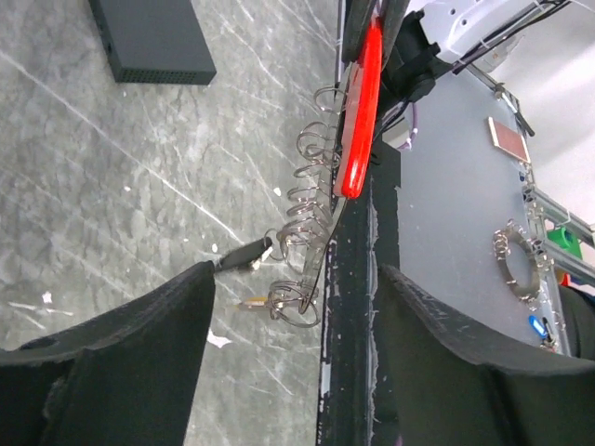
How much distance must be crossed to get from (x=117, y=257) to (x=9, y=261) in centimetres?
7.3

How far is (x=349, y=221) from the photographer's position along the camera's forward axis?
1.666 ft

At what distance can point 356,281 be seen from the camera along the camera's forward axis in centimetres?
48.1

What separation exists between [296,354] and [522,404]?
1.225 ft

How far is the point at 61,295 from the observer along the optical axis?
309mm

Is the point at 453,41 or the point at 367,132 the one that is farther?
the point at 453,41

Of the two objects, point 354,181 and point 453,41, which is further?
point 453,41

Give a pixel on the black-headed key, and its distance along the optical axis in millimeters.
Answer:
(245, 255), 406 millimeters

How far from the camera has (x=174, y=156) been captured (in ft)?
1.317

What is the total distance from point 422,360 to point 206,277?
0.080 meters

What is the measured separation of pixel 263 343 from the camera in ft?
1.275

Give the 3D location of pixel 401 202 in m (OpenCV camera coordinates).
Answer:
(0.151, -0.030, 0.580)

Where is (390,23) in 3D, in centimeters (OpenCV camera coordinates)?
(3.6, -7.8, 15.6)

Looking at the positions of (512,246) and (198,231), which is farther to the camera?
(512,246)

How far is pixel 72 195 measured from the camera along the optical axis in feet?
1.105

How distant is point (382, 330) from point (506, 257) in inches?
13.84

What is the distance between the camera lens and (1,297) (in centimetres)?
28.8

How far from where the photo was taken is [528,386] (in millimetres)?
46
